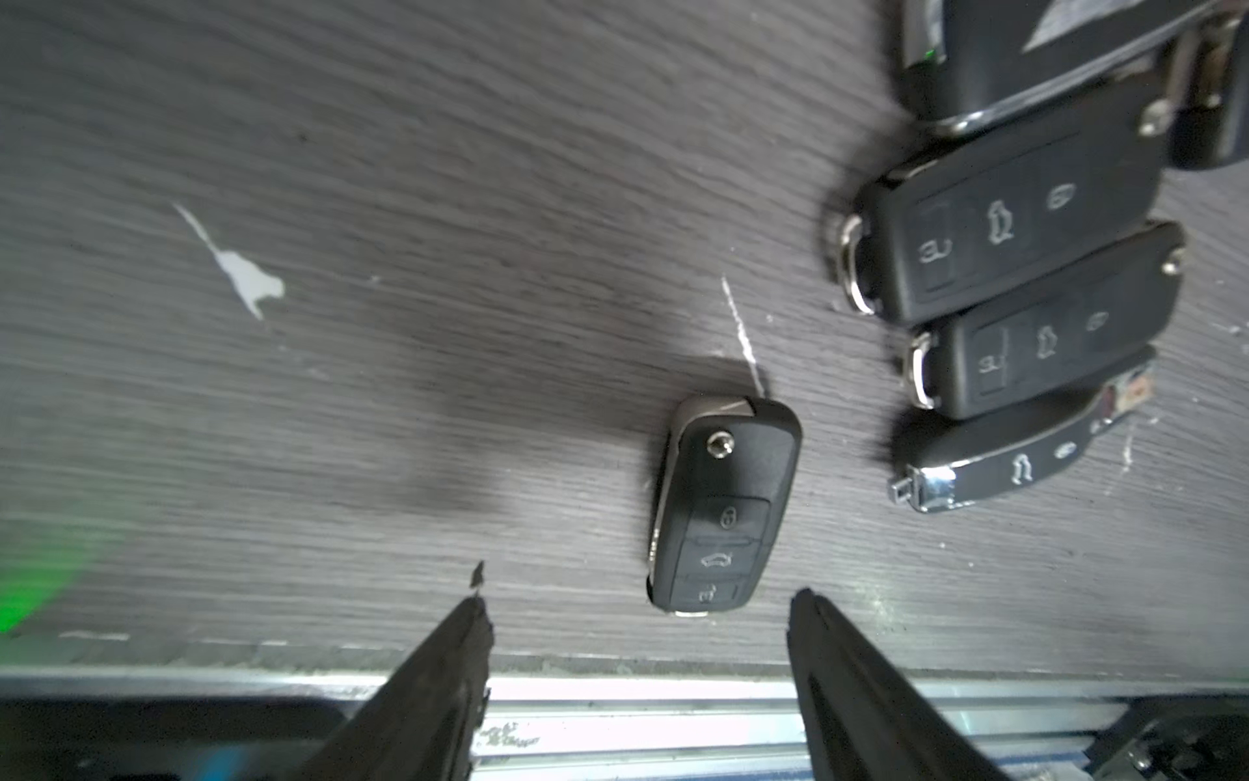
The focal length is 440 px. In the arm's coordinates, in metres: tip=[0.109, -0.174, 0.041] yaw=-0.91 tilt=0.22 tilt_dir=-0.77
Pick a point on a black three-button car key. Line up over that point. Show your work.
Black three-button car key: at (735, 440)
Spot straight below the gripper: (610, 522)
Error right in the picture ~ 0.027 m
Error up in the picture ~ 0.033 m
Picture right, in the arm's axes = (cos(yaw), sin(yaw)) = (cos(-0.91), sin(-0.91)) = (0.614, -0.790)
Picture up, in the arm's axes = (-sin(yaw), cos(yaw)) = (0.790, 0.614)
Move = error right * picture right + error up * picture up = 0.027 * (0.614, -0.790) + 0.033 * (0.790, 0.614) = (0.043, -0.001) m
Target = tip + move = (0.109, -0.174) + (0.043, -0.001) = (0.152, -0.175) m
Distance to move = sqrt(0.043**2 + (-0.001)**2) = 0.043 m
Lined up before the move (within 0.02 m)? 0.043 >= 0.02, so no
